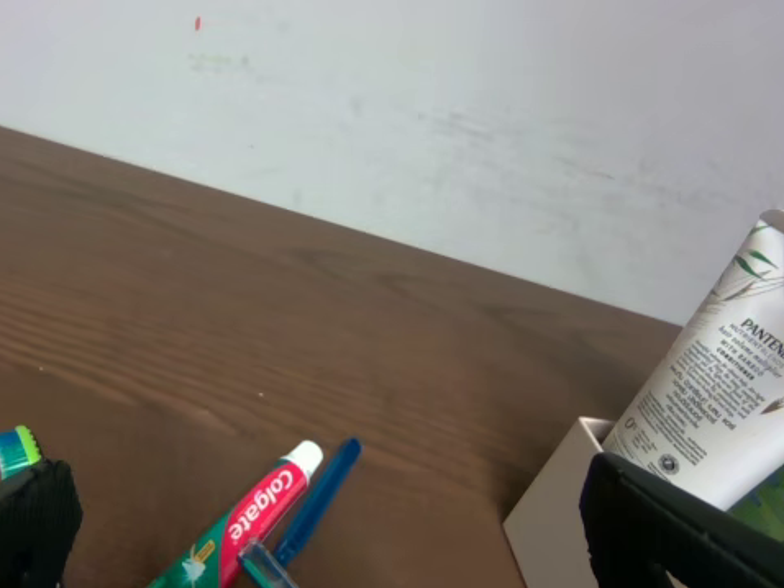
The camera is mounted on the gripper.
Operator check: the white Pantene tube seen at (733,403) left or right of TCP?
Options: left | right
right
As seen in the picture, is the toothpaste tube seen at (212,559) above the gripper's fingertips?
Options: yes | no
no
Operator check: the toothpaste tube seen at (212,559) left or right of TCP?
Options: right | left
left
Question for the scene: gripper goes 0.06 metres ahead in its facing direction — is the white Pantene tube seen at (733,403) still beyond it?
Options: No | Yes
Yes
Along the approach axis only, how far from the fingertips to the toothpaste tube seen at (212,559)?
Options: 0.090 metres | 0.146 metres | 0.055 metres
0.090 metres
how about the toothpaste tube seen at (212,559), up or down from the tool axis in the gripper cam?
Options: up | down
down
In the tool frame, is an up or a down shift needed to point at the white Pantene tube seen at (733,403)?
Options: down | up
down
